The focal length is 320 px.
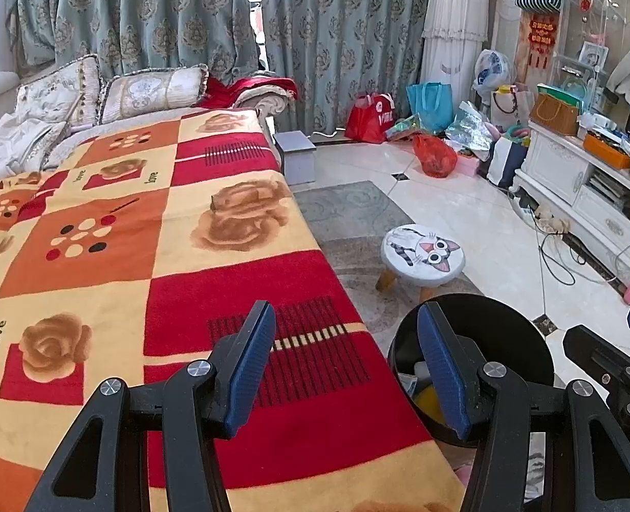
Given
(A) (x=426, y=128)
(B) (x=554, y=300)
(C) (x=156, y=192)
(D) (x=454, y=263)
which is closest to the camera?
(C) (x=156, y=192)

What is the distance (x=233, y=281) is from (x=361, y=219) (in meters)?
1.04

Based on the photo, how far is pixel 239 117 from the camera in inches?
36.97

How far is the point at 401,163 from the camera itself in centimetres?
185.7

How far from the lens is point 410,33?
1.86 meters

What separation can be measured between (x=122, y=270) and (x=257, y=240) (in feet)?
0.67

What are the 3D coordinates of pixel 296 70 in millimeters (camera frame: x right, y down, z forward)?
(-153, -1239, 1868)

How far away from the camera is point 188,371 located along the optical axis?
0.08 m

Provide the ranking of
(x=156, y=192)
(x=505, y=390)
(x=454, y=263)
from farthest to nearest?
(x=454, y=263) > (x=156, y=192) > (x=505, y=390)

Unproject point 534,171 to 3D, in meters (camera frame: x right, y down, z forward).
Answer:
(1.205, -0.454, 1.389)

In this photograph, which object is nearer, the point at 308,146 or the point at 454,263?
the point at 454,263

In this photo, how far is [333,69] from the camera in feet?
6.32

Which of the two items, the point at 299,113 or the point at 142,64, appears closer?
the point at 142,64

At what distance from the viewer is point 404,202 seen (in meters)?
1.49

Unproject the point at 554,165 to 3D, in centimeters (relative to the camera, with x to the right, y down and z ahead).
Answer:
(123.2, -45.2, 123.7)

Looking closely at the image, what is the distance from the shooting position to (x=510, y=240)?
4.100ft

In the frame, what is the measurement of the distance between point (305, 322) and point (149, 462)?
216 millimetres

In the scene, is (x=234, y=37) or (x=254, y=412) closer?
(x=254, y=412)

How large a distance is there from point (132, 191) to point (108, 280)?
266mm

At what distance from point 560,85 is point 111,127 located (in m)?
2.52

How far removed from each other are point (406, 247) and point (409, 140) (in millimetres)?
1485

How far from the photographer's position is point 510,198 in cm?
153.7

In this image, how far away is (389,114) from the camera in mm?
2070
